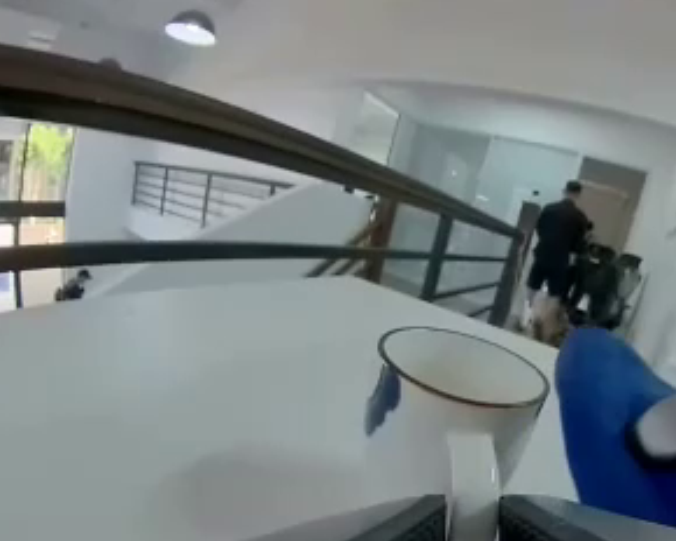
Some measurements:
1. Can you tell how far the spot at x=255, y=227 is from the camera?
2569 mm
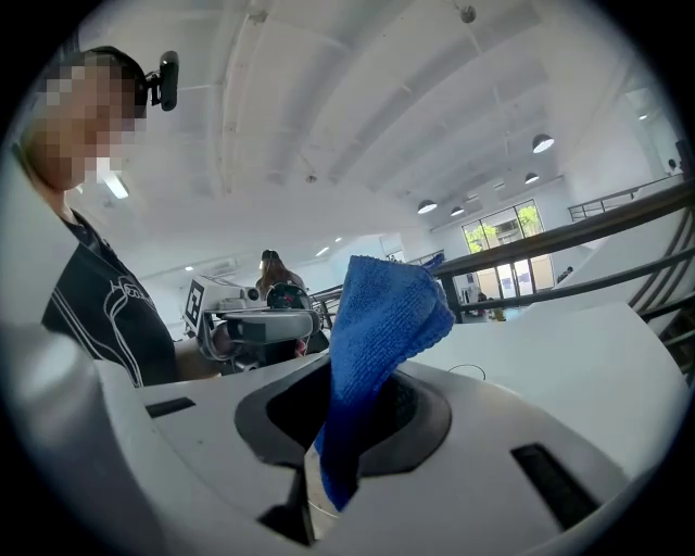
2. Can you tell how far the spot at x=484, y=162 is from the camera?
3649 mm
